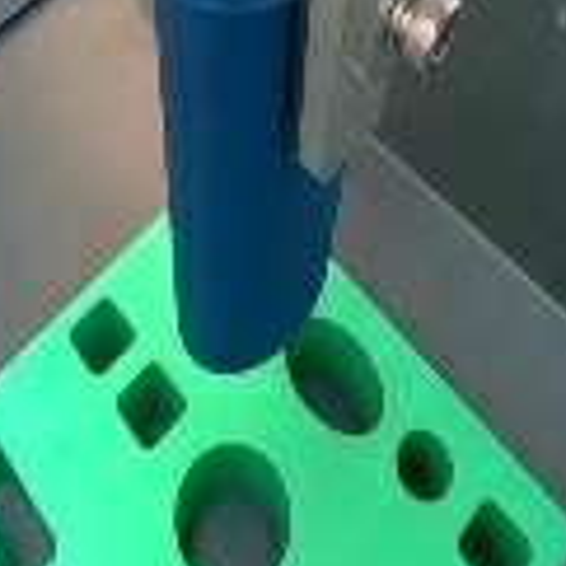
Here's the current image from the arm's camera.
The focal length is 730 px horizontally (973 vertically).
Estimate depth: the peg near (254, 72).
About 123 mm
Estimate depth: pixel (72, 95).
About 489 mm
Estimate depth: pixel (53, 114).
About 481 mm
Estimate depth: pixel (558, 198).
About 422 mm
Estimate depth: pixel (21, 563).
About 359 mm
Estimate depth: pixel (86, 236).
About 446 mm
